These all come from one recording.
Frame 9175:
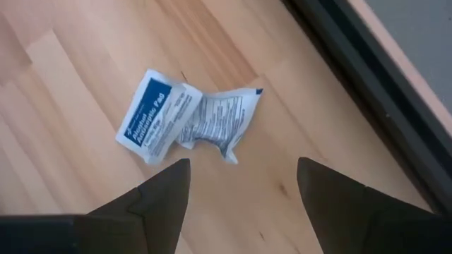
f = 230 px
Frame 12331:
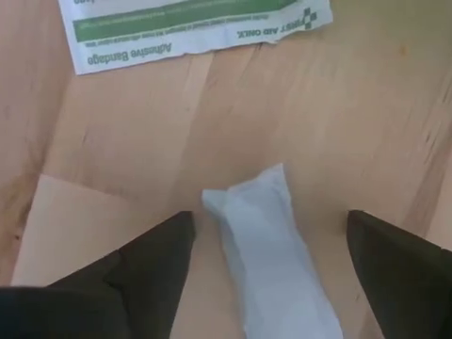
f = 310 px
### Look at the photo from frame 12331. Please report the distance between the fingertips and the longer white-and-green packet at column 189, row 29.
~73 millimetres.

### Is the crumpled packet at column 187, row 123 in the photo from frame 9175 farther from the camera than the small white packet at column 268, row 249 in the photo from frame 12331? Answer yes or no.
Yes.

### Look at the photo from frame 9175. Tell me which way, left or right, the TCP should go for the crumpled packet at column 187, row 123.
Left.

